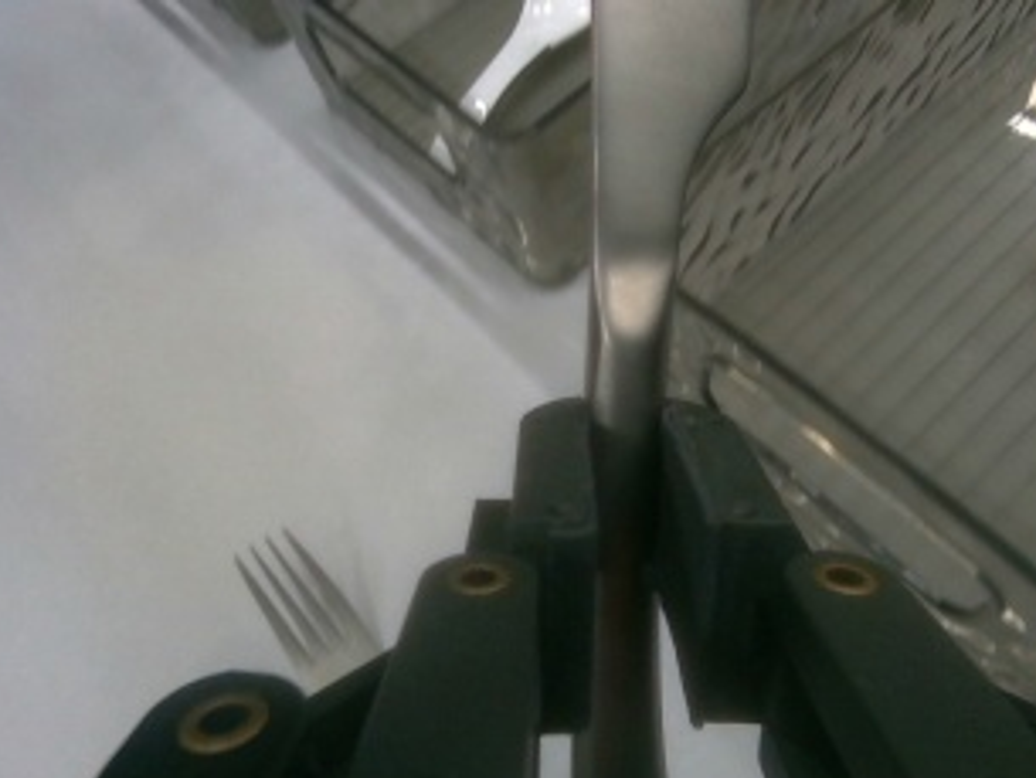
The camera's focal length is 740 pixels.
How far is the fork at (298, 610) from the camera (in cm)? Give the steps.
True size ≈ 2.3 cm
Endpoints: (272, 628), (335, 586)
Apparent size = sqrt((335 - 272)^2 + (628 - 586)^2) = 76 px
Distance = focal length * true size / apparent size = 740 * 2.3 / 76 = 22.4 cm
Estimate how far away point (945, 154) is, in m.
0.267
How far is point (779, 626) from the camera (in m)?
0.069
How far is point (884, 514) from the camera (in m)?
0.175
